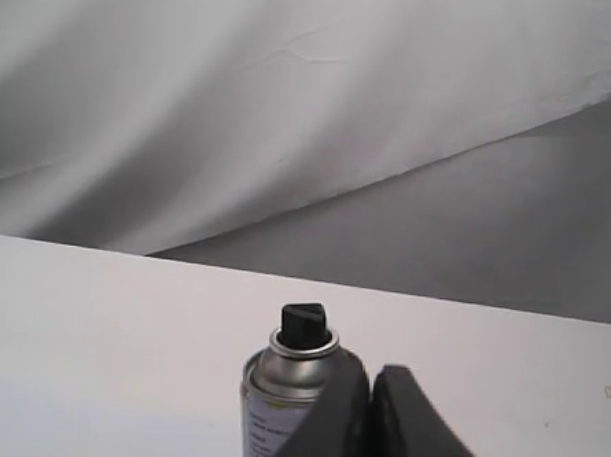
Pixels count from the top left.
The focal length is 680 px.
[request] Is the 1 centimetre finger gap too small to fit the black nozzle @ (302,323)?
A. Yes
B. No
[reply] A.
[request] Toward the black nozzle @ (302,323), how far does the spray can @ (284,376) need to go in each camera direction: left/right, up/down, forward/back?
A. 0.6 centimetres to the right, 2.1 centimetres down and 2.3 centimetres forward
B. 0.6 centimetres to the right, 2.1 centimetres up and 2.3 centimetres forward
[reply] B.
